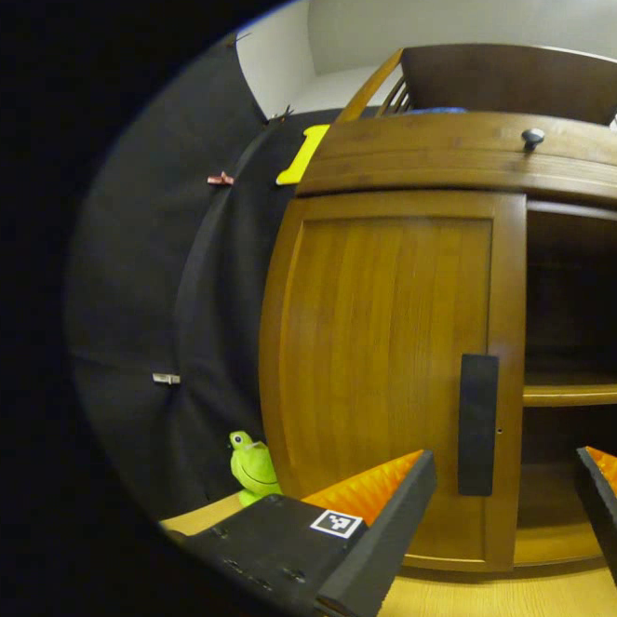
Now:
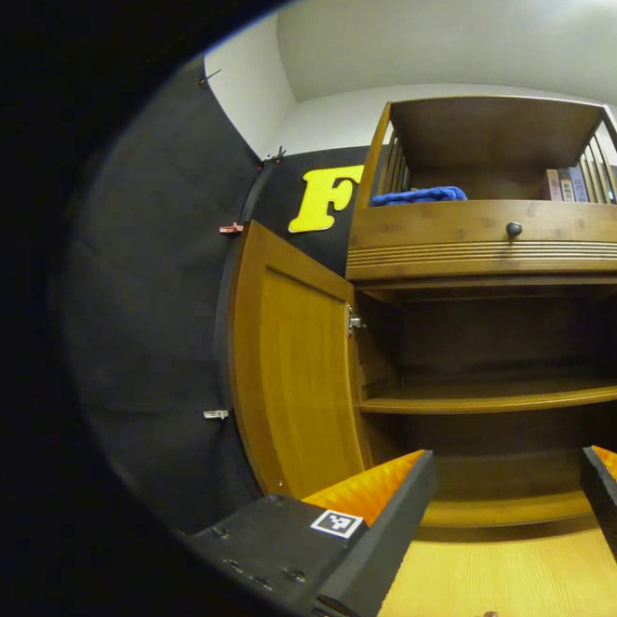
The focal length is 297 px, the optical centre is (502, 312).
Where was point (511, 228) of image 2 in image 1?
[529, 136]
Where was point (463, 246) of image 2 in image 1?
[459, 154]
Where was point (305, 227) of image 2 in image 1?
[293, 178]
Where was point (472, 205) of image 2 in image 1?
[478, 116]
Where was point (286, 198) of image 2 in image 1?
[281, 151]
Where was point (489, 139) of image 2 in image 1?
[509, 91]
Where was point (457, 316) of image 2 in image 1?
hidden
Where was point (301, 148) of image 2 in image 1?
[308, 108]
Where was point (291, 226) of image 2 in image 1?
[279, 178]
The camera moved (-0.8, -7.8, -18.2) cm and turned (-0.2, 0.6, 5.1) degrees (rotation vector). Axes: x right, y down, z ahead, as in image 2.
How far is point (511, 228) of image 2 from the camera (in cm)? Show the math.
Same point in image 1: (529, 136)
Lens distortion: too large to triangulate
Depth ~ 47.1 cm
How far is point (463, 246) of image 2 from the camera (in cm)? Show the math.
Same point in image 1: (459, 154)
Lens distortion: too large to triangulate
Depth ~ 47.9 cm
